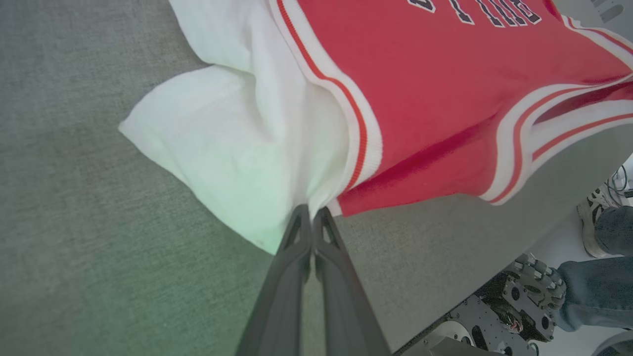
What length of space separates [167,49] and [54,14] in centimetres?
6.2

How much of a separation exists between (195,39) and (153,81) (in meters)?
0.03

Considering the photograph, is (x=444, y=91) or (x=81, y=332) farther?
(x=444, y=91)

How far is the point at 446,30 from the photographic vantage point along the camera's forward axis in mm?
190

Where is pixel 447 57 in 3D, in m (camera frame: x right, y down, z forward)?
(0.100, -0.086, 0.182)

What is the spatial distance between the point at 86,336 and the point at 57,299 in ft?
0.07

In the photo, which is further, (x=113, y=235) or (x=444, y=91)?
(x=444, y=91)

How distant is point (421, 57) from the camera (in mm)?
175

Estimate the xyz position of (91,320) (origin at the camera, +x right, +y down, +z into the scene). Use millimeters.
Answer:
(-98, 66, 100)

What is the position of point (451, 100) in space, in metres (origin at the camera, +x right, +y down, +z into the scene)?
(0.097, -0.049, 0.171)

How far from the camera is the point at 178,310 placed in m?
0.11

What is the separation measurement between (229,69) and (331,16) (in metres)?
0.08

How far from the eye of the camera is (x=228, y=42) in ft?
0.42

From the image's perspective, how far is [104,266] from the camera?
0.10 meters

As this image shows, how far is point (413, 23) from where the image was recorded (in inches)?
7.11

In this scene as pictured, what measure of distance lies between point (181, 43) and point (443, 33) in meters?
0.19

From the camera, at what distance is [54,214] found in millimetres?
104

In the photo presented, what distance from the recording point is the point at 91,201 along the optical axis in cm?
10.9

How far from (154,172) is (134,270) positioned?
0.05 m

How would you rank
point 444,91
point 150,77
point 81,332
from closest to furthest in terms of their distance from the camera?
point 81,332, point 150,77, point 444,91

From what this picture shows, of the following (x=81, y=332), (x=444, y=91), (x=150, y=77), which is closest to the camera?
(x=81, y=332)

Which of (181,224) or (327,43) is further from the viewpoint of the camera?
(327,43)

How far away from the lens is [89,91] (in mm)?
117
